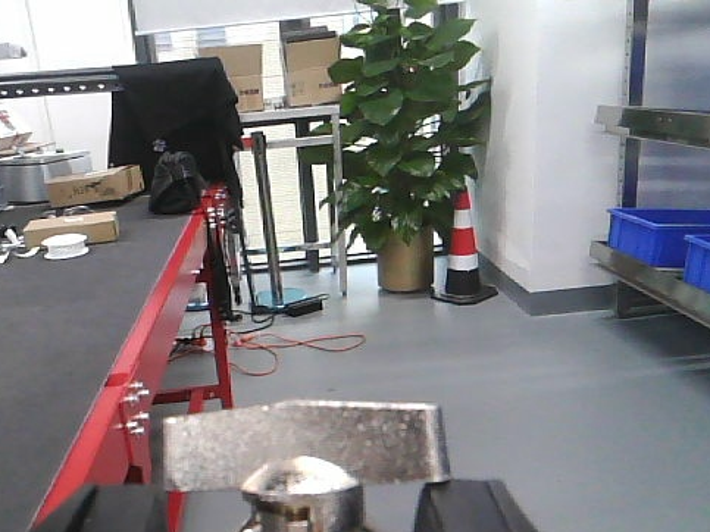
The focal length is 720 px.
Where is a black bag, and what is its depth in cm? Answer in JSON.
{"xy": [175, 187], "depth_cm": 207.7}
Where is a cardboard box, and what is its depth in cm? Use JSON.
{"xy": [110, 184], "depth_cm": 226.0}
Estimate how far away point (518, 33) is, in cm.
280.7
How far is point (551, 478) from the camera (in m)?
1.940
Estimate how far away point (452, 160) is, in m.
3.135
